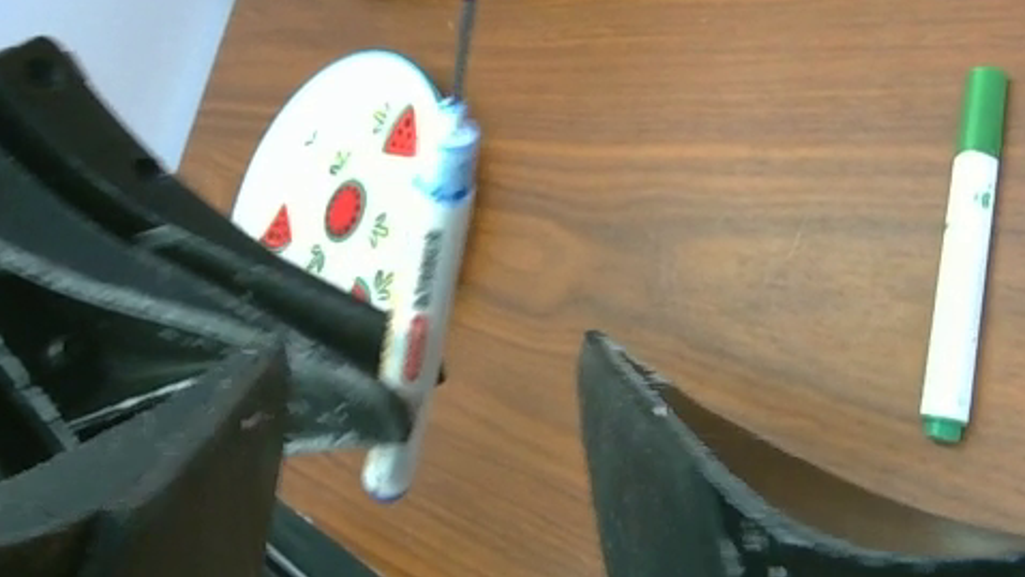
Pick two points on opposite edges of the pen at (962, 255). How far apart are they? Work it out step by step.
Physical span ≈ 12.3 cm
Edges: (941, 442), (985, 67)
Span in pixels = √((985 − 941)² + (442 − 67)²) = 378 px
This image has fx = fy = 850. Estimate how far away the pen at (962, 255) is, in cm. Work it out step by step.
Distance = focal length × physical span / span in pixels = 850 × 12.3 / 378 = 27.7 cm
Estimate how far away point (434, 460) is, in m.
0.417
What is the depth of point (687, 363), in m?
0.333
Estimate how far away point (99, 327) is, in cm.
18.1
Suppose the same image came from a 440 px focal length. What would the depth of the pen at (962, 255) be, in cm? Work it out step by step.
Distance = focal length × physical span / span in pixels = 440 × 12.3 / 378 = 14.3 cm
